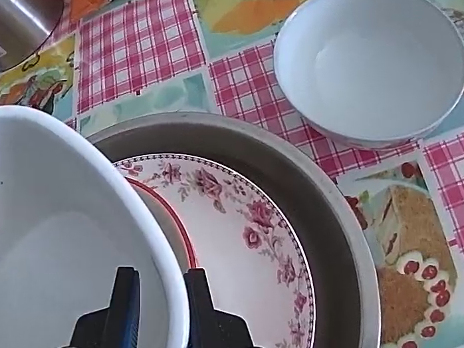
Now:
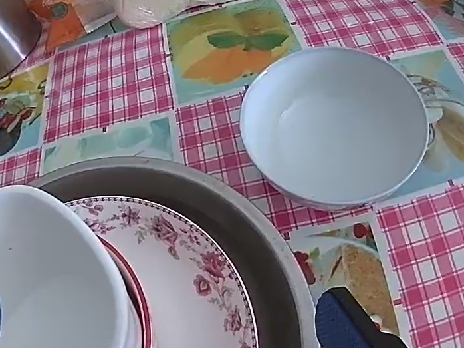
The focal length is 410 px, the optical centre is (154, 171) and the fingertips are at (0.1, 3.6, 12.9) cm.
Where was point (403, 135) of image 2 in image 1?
[441, 68]
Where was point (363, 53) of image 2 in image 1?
out of view
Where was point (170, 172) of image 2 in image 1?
[208, 124]
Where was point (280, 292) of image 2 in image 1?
[332, 237]
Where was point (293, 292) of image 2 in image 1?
[346, 235]
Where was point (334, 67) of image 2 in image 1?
[364, 4]
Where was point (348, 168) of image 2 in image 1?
[390, 105]
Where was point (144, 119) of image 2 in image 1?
[177, 77]
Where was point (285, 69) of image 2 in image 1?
[314, 10]
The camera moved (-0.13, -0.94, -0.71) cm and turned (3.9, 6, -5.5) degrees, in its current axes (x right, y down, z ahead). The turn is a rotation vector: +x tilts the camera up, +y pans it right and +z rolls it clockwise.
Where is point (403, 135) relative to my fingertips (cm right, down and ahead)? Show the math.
Match in image 1: (441, 68)
Lens distortion: too large to triangulate
Depth by eye ≈ 21.4 cm
Right of the camera ≈ 15.1 cm
Down from the camera ≈ -2.2 cm
From the fingertips = (right, down, depth) − fingertips = (15.1, -2.2, 21.4) − (0.1, 3.6, 12.9) = (15.0, -5.8, 8.5) cm
Would the fingertips close on that exact spot? no
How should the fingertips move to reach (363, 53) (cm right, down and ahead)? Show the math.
Match in image 1: out of view, so can't triangulate
Depth by eye ≈ 23.6 cm
Right of the camera ≈ 13.7 cm
Down from the camera ≈ -7.8 cm
From the fingertips = (right, down, depth) − fingertips = (13.7, -7.8, 23.6) − (0.1, 3.6, 12.9) = (13.6, -11.4, 10.7) cm
Would the fingertips close on that exact spot? no
